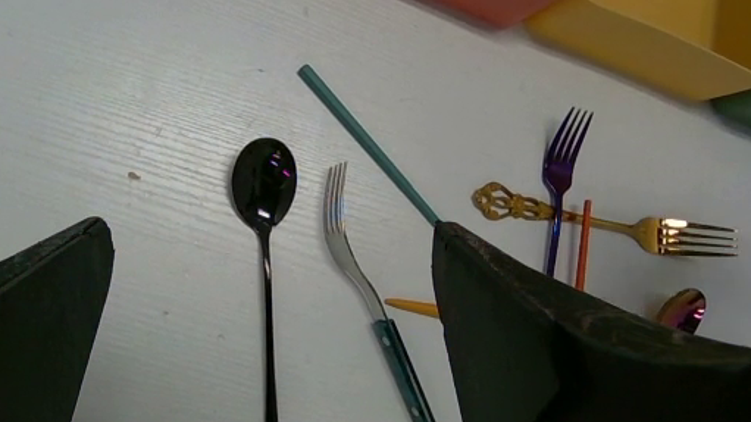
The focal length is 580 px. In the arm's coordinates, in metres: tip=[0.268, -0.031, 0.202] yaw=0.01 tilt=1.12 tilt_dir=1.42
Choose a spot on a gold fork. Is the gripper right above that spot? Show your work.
Gold fork: pixel (662, 235)
Going straight down, the gripper lands at: (178, 262)
Offset right in the image ≈ 0.348 m
Offset up in the image ≈ 0.023 m
Image right, in the arm's axes = (cos(yaw), sin(yaw)) = (cos(0.01), sin(0.01)) = (1.000, 0.010)
Image up, in the arm's axes = (-sin(yaw), cos(yaw)) = (-0.010, 1.000)
Move = offset right × image right + offset up × image up = 0.348 × (1.000, 0.010) + 0.023 × (-0.010, 1.000) = (0.348, 0.026) m
Goal = tip + move = (0.268, -0.031) + (0.348, 0.026) = (0.616, -0.005) m
Length of the move = √(0.348² + 0.026²) = 0.349 m
Lined up (within 0.02 m)? 0.349 ≥ 0.02, so no
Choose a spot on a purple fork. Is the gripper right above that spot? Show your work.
Purple fork: pixel (570, 136)
Going straight down, the gripper lands at: (178, 262)
Offset right in the image ≈ 0.276 m
Offset up in the image ≈ 0.093 m
Image right, in the arm's axes = (cos(yaw), sin(yaw)) = (cos(0.01), sin(0.01)) = (1.000, 0.010)
Image up, in the arm's axes = (-sin(yaw), cos(yaw)) = (-0.010, 1.000)
Move = offset right × image right + offset up × image up = 0.276 × (1.000, 0.010) + 0.093 × (-0.010, 1.000) = (0.275, 0.096) m
Goal = tip + move = (0.268, -0.031) + (0.275, 0.096) = (0.543, 0.065) m
Length of the move = √(0.275² + 0.096²) = 0.291 m
Lined up (within 0.02 m)? 0.291 ≥ 0.02, so no
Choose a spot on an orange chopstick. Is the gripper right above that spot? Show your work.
Orange chopstick: pixel (587, 206)
Going straight down, the gripper lands at: (178, 262)
Offset right in the image ≈ 0.285 m
Offset up in the image ≈ 0.042 m
Image right, in the arm's axes = (cos(yaw), sin(yaw)) = (cos(0.01), sin(0.01)) = (1.000, 0.010)
Image up, in the arm's axes = (-sin(yaw), cos(yaw)) = (-0.010, 1.000)
Move = offset right × image right + offset up × image up = 0.285 × (1.000, 0.010) + 0.042 × (-0.010, 1.000) = (0.285, 0.045) m
Goal = tip + move = (0.268, -0.031) + (0.285, 0.045) = (0.553, 0.014) m
Length of the move = √(0.285² + 0.045²) = 0.289 m
Lined up (within 0.02 m)? 0.289 ≥ 0.02, so no
